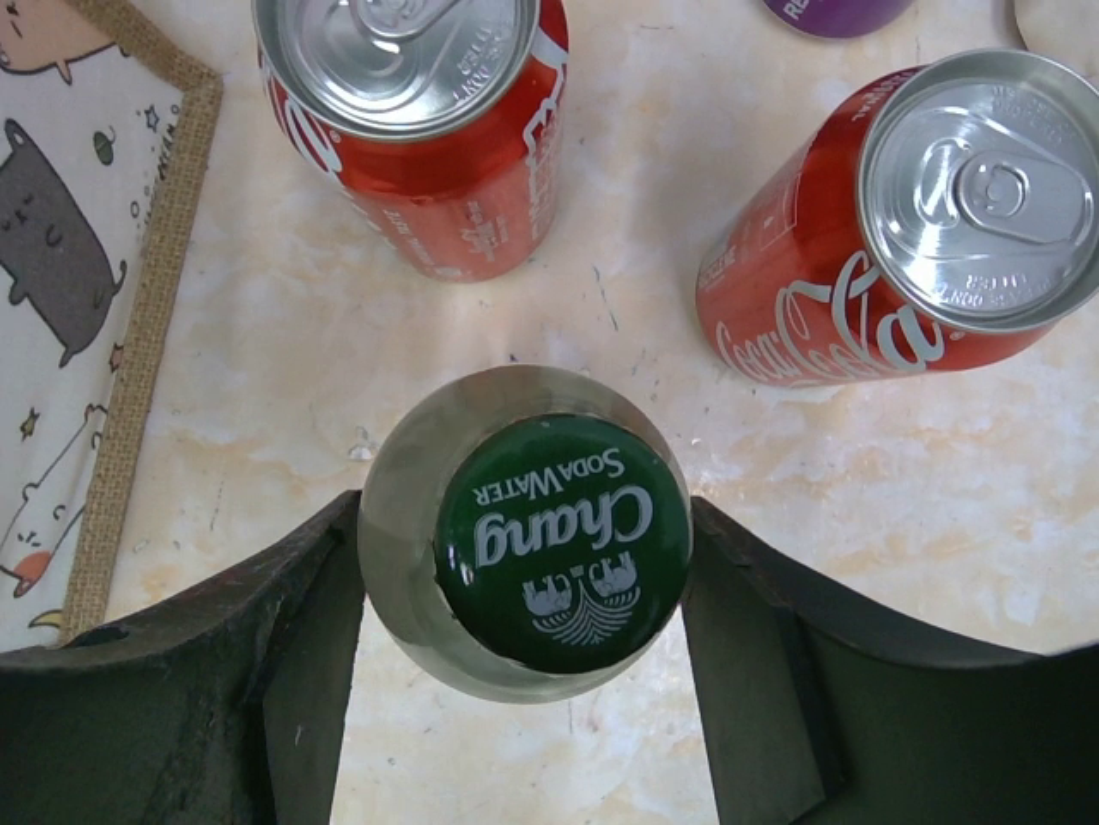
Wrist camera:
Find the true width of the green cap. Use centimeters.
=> Width-wise, the green cap comes in at 3.7 cm.
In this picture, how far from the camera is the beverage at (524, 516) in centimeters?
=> The beverage at (524, 516) is at a depth of 9.3 cm.
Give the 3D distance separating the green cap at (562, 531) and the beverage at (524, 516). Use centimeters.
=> Taking depth into account, the green cap at (562, 531) and the beverage at (524, 516) are 0.6 cm apart.
